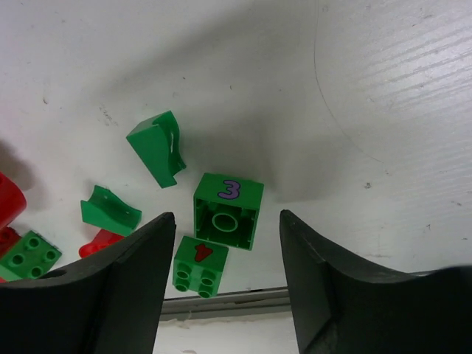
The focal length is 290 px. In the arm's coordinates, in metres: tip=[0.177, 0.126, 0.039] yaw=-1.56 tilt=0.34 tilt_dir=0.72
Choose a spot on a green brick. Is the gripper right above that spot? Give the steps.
Green brick: pixel (226, 202)
Going straight down, the gripper lands at: (227, 216)
Gap right in the picture ≈ 0.002 m
Gap up in the picture ≈ 0.015 m
Picture right, in the arm's axes = (cos(yaw), sin(yaw)) = (cos(-1.56), sin(-1.56)) = (0.011, -1.000)
Picture up, in the arm's axes = (-sin(yaw), cos(yaw)) = (1.000, 0.011)
Move = gap right * picture right + gap up * picture up = 0.002 * (0.011, -1.000) + 0.015 * (1.000, 0.011) = (0.015, -0.002) m
New position = tip + move = (0.177, 0.126) + (0.015, -0.002) = (0.192, 0.124) m
Length of the move = sqrt(0.015^2 + (-0.002)^2) = 0.015 m
Lined up (within 0.02 m)? 0.015 < 0.02, so yes
